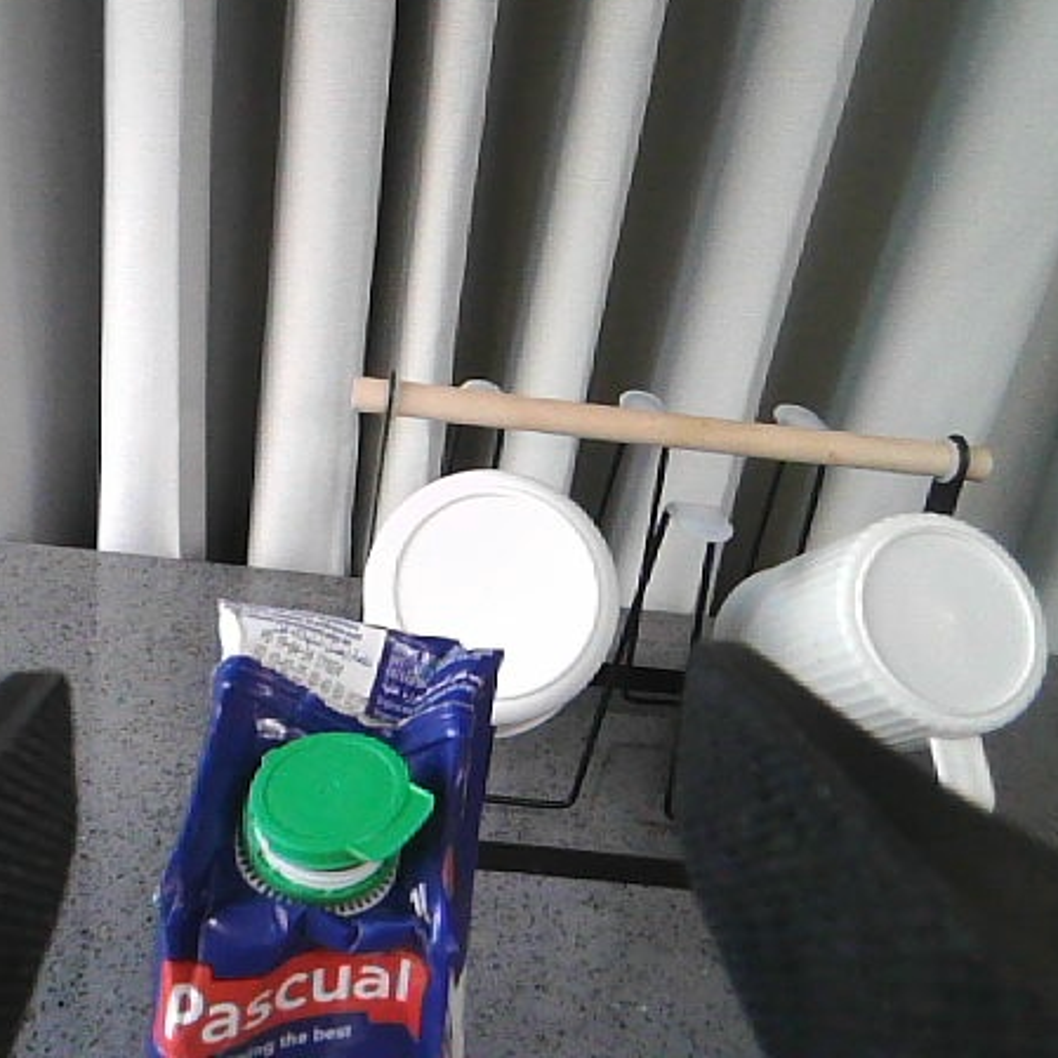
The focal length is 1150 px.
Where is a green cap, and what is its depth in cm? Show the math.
Pixel: (333, 804)
Edge pixels: (279, 890), (376, 740)
Apparent span = sqrt((376 - 279)**2 + (890 - 740)**2) = 179 px
Actual span ~ 3.3 cm
Depth = focal length * actual span / apparent span = 1150 * 3.3 / 179 = 21.2 cm
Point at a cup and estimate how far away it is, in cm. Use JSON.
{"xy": [908, 620], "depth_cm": 38.8}
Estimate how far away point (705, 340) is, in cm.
56.7
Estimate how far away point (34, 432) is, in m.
0.629
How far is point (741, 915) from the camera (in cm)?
9.8
